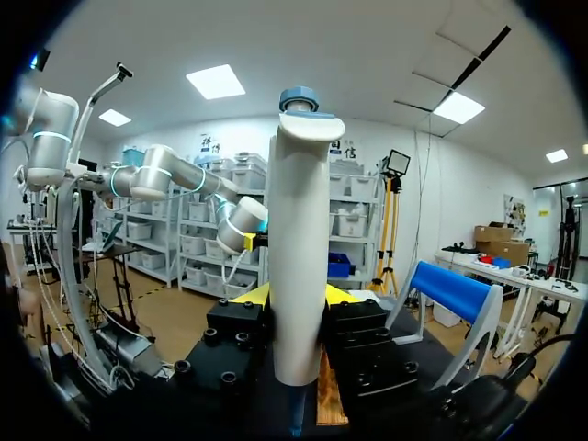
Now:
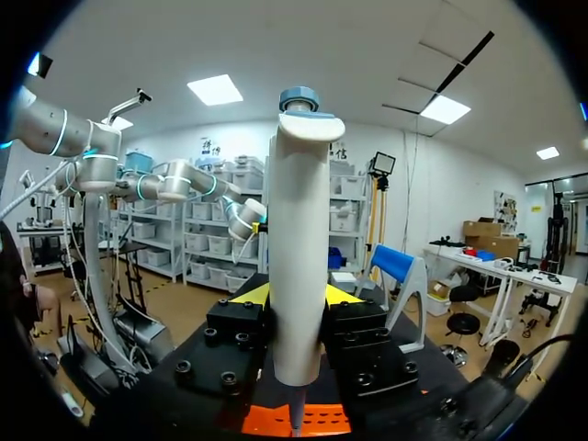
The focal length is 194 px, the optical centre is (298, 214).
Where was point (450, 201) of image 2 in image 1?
[462, 205]
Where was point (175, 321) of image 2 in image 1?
[168, 332]
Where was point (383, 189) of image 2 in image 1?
[396, 191]
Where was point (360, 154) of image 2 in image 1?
[370, 153]
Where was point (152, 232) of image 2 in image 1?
[148, 234]
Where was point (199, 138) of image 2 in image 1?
[199, 134]
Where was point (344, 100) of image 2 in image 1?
[354, 95]
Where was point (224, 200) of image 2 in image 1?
[216, 199]
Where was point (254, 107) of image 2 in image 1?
[258, 102]
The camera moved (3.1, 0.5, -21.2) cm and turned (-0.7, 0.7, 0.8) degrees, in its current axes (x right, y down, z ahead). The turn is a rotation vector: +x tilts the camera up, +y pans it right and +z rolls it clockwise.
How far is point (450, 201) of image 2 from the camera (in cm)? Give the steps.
In image 1: (462, 205)
Lens distortion: too large to triangulate
Depth ≈ 257.5 cm
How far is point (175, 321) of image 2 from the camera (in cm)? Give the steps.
In image 1: (168, 332)
Lens distortion: too large to triangulate
Depth ≈ 141.0 cm
